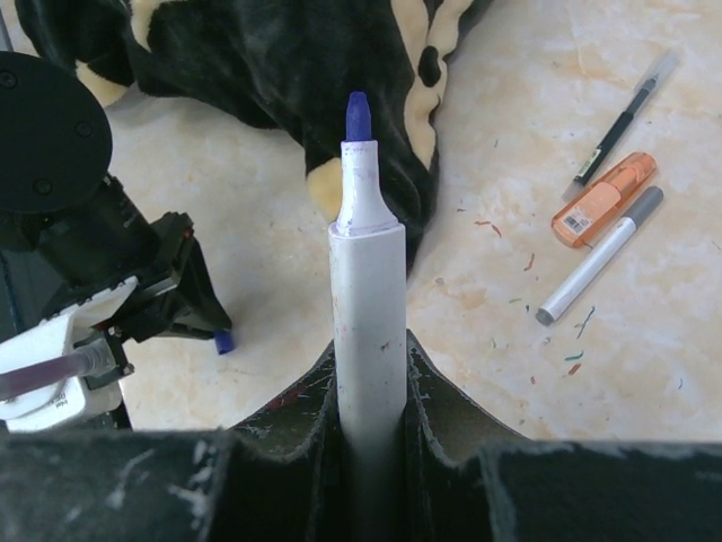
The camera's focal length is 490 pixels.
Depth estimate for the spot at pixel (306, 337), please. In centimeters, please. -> 37.0 cm
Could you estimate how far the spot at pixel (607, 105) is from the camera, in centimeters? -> 35.8 cm
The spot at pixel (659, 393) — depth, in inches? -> 11.5 in
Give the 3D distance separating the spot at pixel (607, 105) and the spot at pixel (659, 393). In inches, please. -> 8.4 in
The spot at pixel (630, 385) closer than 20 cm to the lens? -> no
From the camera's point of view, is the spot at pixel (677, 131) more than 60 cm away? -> no
